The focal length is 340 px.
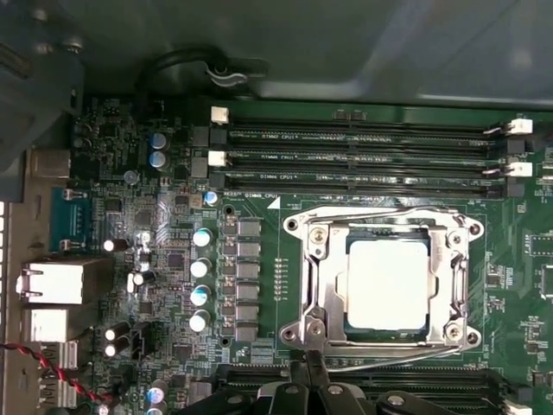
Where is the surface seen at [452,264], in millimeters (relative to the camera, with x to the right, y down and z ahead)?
(87, 26, 168)

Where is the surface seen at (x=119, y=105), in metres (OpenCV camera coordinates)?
(-0.080, -0.054, 0.173)

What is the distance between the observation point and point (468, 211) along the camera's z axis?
17.5cm

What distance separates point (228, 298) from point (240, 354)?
2.9 centimetres

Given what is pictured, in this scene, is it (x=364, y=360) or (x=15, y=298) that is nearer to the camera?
(x=15, y=298)

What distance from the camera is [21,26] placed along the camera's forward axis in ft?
0.329

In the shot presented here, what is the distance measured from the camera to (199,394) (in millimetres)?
155

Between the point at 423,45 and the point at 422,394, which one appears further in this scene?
the point at 422,394

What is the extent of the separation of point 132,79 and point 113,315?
11.5 centimetres

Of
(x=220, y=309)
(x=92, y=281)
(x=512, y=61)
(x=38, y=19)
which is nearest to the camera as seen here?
(x=38, y=19)

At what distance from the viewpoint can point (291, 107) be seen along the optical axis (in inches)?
6.84

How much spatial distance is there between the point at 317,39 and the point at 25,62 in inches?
3.76

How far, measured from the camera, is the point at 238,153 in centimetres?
17.2

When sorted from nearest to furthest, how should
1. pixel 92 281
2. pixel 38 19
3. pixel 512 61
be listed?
1. pixel 38 19
2. pixel 512 61
3. pixel 92 281

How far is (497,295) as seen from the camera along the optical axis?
0.574 feet

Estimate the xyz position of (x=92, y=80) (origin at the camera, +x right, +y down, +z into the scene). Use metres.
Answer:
(-0.085, -0.060, 0.156)

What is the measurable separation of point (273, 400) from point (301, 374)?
0.033 metres

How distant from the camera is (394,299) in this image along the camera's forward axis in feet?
0.543

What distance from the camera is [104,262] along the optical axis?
0.161 m

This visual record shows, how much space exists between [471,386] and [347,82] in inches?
6.40

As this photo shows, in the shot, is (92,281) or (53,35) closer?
(53,35)

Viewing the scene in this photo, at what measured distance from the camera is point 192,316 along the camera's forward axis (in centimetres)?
17.2

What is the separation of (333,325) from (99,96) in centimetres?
16.4
